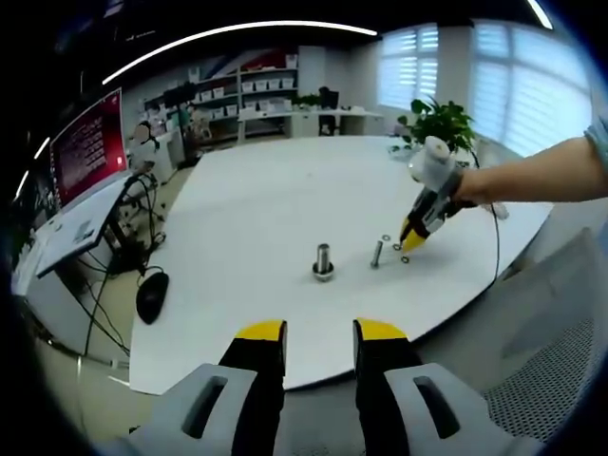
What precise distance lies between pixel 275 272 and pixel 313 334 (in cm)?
13.8

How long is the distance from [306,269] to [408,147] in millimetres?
797

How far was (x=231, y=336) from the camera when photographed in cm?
25.4

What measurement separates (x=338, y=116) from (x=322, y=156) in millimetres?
3471

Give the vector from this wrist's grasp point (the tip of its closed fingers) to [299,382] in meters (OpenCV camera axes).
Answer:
(-0.018, 0.145, 0.083)

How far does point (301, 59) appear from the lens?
12.464 feet

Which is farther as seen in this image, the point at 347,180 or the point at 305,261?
the point at 347,180

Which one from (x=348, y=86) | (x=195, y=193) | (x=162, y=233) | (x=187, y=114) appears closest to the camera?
(x=162, y=233)

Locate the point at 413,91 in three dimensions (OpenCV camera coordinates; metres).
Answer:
(1.713, -2.447, 2.579)

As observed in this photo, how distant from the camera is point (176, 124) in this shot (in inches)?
116.66

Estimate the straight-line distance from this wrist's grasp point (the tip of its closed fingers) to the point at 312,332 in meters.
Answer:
0.171

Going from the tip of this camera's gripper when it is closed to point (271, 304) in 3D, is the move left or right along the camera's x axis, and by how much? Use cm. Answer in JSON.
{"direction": "left", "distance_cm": 6.9}

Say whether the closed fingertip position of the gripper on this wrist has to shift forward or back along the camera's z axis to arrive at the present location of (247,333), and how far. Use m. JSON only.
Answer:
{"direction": "back", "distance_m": 0.036}

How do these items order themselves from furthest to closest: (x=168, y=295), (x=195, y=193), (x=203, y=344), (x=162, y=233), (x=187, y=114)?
(x=187, y=114), (x=195, y=193), (x=162, y=233), (x=168, y=295), (x=203, y=344)

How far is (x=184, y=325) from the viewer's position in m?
0.256

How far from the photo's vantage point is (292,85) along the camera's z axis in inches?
169.66

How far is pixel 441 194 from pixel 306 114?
322.1 centimetres

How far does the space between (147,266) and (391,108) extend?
4209 millimetres

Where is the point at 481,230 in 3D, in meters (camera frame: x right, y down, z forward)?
(0.495, -0.004, 0.452)

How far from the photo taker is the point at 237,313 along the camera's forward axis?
0.941ft

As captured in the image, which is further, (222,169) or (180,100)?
(180,100)

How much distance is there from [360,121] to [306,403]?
3875mm

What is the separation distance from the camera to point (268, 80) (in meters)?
4.111

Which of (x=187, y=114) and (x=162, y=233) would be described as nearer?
(x=162, y=233)

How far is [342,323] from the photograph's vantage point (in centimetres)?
27.7

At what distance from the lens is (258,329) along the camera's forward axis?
0.093 metres

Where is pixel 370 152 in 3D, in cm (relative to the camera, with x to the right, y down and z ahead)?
(28.5, -40.8, 95.5)
